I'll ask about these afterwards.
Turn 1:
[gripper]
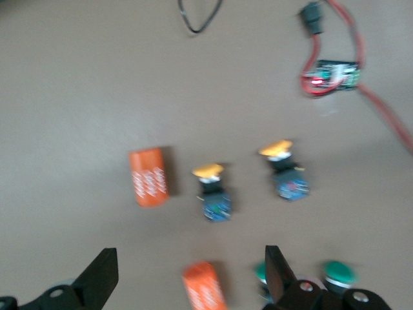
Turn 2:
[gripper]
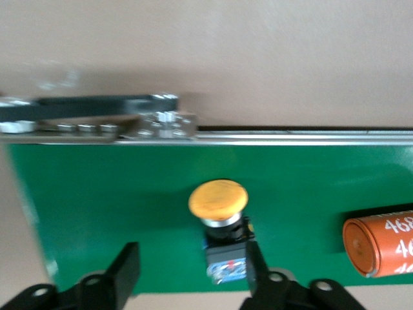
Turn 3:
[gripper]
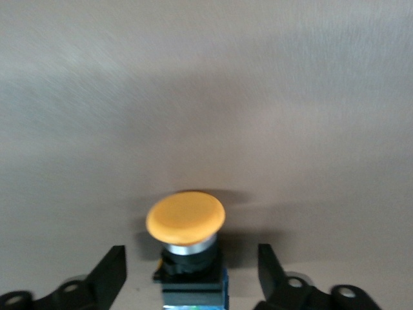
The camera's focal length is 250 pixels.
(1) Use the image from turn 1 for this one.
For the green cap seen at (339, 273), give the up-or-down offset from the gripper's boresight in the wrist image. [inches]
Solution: Down 4.5 inches.
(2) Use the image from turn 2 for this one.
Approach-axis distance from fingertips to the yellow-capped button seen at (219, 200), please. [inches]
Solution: 0.9 inches.
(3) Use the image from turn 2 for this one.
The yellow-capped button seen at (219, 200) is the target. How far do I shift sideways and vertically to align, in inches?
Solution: Right 0.7 inches / up 1.1 inches.
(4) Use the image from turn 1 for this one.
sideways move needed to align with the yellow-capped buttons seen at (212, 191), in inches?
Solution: Right 0.6 inches.
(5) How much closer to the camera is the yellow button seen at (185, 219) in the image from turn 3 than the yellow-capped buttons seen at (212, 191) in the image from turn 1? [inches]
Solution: 9.1 inches.
